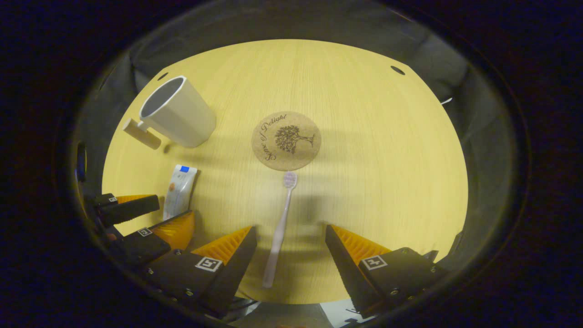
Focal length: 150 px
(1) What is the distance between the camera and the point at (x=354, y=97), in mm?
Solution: 223mm.
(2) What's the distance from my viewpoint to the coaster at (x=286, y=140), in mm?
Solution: 196mm.
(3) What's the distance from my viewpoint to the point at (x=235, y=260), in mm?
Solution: 82mm.
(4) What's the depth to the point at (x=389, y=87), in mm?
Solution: 238mm.
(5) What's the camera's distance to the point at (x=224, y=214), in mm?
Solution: 172mm.
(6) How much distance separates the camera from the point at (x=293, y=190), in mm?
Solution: 182mm.
